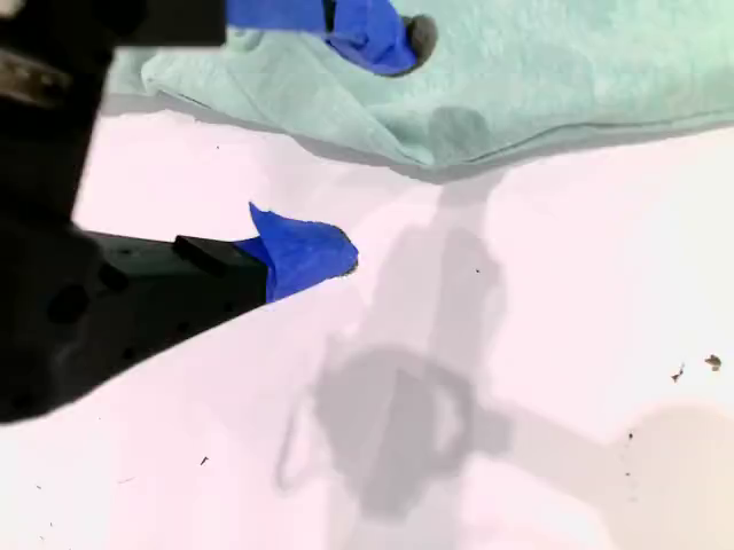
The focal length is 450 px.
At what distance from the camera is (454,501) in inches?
4.53

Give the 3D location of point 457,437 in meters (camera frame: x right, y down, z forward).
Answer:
(0.023, 0.041, 0.117)

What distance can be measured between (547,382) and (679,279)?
3.6cm

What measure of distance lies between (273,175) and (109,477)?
16.8 centimetres

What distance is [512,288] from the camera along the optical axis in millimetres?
114

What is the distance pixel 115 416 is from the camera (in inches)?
8.78

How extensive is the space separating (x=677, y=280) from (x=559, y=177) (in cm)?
3.6

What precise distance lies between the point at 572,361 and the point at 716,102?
6.1cm

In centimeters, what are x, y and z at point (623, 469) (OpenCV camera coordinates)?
(5.3, 4.0, 9.4)

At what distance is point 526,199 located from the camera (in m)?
0.115

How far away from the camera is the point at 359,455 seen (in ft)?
0.442

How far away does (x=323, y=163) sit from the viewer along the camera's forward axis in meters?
0.162

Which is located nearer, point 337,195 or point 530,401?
point 530,401

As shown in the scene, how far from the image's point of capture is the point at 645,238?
0.098 meters

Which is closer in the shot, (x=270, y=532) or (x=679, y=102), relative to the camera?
(x=679, y=102)

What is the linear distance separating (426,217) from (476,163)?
0.021m

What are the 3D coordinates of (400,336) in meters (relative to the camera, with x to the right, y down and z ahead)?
(0.009, 0.016, 0.132)

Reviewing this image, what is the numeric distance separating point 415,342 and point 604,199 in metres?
0.060

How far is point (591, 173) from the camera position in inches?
4.21

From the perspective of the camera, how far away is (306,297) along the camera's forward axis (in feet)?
0.515
